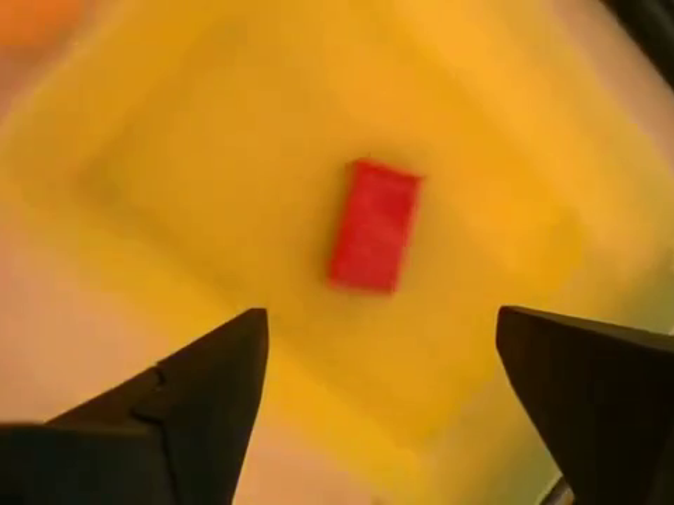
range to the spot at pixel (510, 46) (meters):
0.239
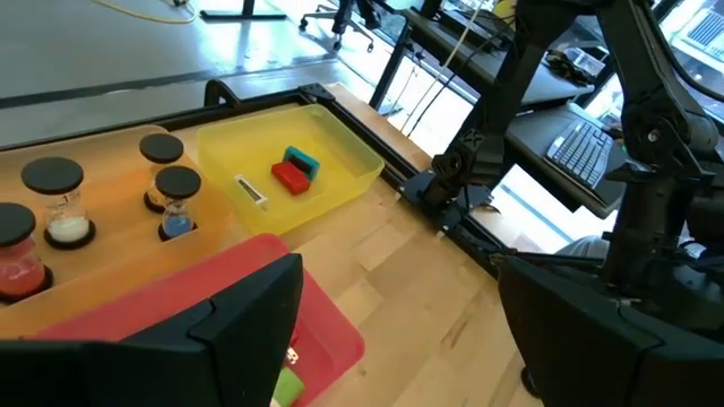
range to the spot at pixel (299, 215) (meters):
0.536
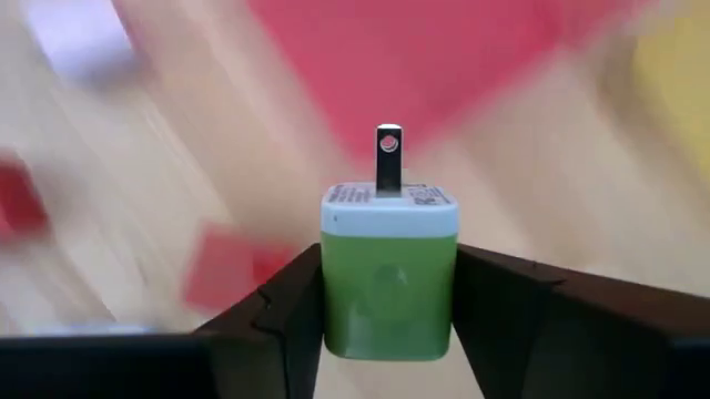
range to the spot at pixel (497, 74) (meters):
0.236
